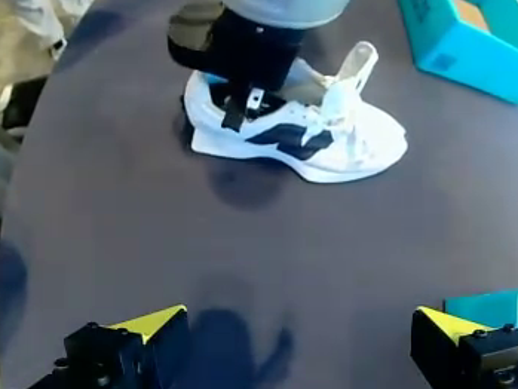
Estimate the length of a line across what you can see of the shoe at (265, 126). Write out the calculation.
Actual size: about 23.5 cm
Endpoints: (191, 140), (374, 108)
Size in the image = sqrt((374 - 191)^2 + (140 - 108)^2) = 186 px
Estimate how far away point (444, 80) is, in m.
0.535
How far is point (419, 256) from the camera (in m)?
0.415
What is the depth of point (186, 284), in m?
0.337
